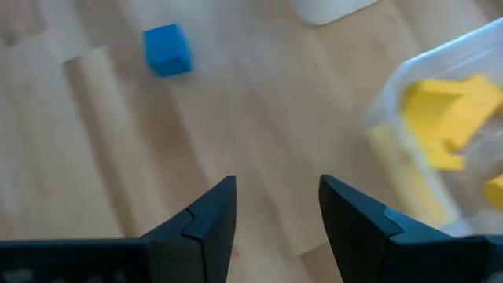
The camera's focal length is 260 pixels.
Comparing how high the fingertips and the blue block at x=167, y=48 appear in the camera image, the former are lower.
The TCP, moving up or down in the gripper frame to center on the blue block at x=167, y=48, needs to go 55 mm up.
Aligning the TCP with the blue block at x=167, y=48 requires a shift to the left.
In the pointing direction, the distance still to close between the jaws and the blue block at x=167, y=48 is 127 mm.
